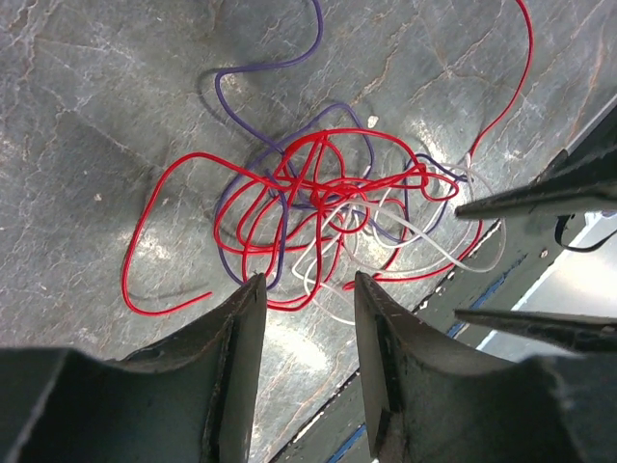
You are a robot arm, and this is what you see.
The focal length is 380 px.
What's the depth to the point at (120, 49)? I need it in centimeters.
About 13.4 centimeters.

Is the separation between the point at (44, 442) and the camera under 1.6 centimeters?
No.

Along the viewing direction, how far away is the point at (25, 327)? I need it in centimeters.
About 15.7 centimeters.

